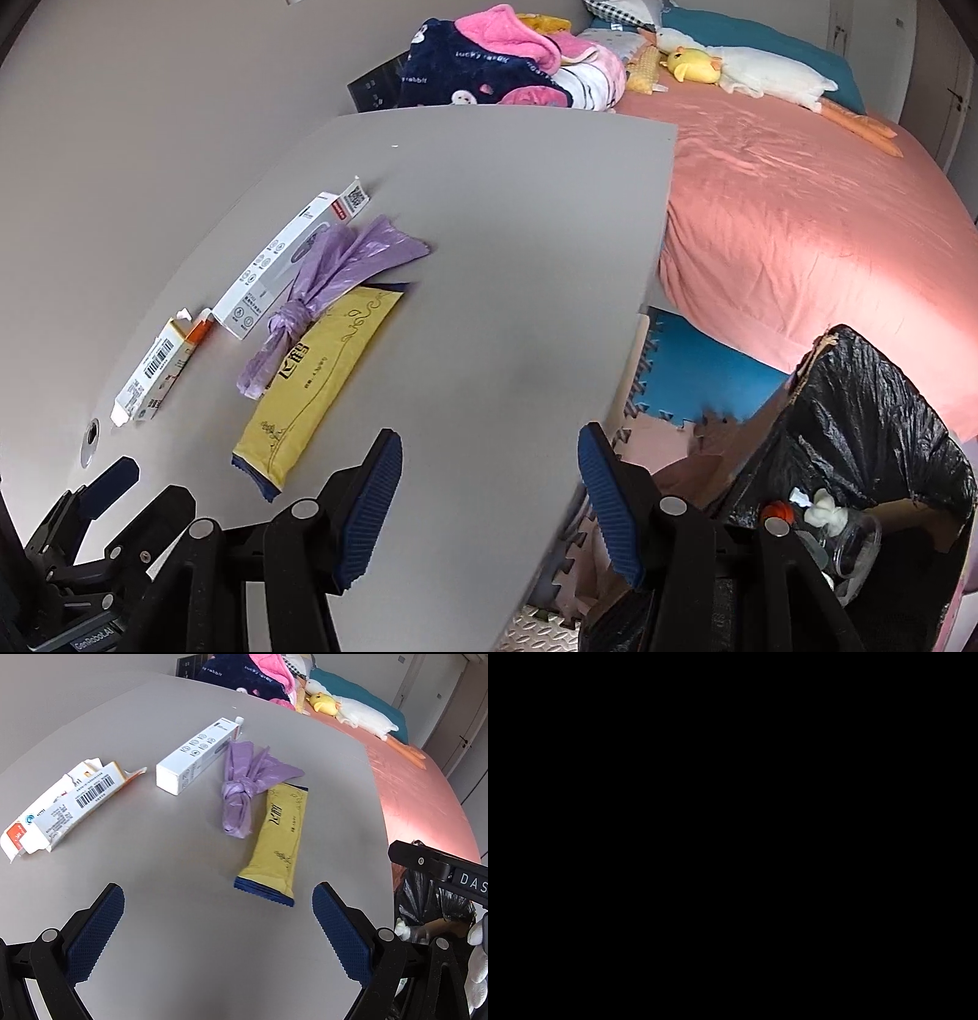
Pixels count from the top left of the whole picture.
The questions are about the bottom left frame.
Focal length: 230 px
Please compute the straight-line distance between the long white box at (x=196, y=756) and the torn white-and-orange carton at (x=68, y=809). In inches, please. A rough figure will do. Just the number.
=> 5
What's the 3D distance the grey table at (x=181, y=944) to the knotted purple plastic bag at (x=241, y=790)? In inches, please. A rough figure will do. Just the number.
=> 6
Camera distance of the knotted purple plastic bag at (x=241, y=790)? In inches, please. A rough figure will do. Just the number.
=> 9
